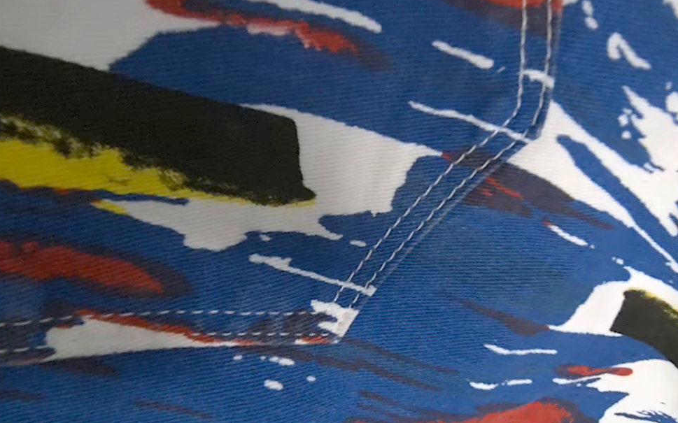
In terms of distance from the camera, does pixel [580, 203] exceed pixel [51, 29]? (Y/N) Y
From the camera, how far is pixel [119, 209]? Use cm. Looks like 10.7 centimeters.
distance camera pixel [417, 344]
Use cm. About 14.3 centimeters.
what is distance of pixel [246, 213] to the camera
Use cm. It's 11.6 centimeters away.
